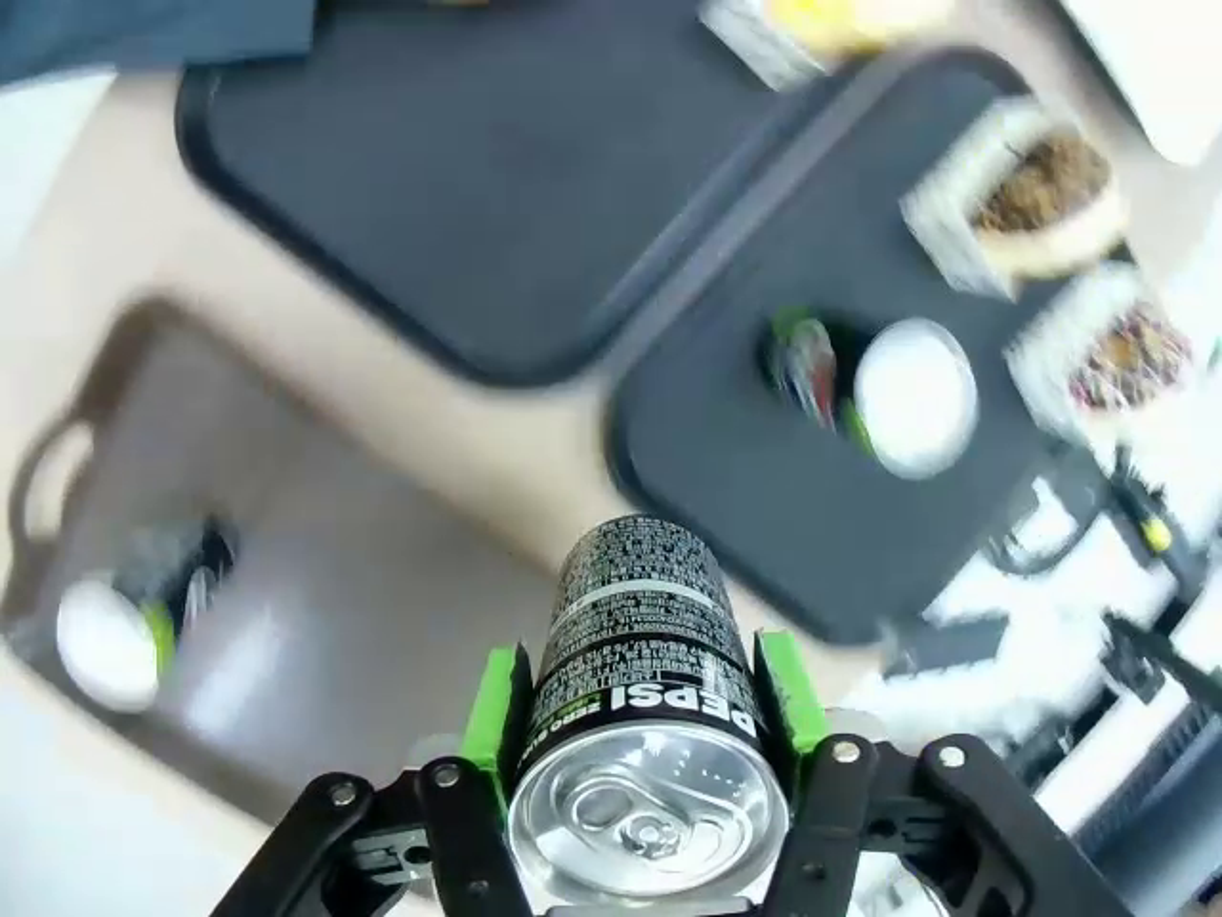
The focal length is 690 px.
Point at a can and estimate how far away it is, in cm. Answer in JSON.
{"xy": [646, 793], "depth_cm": 10.0}
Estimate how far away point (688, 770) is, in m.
0.099
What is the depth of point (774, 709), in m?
0.120
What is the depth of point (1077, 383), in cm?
33.2
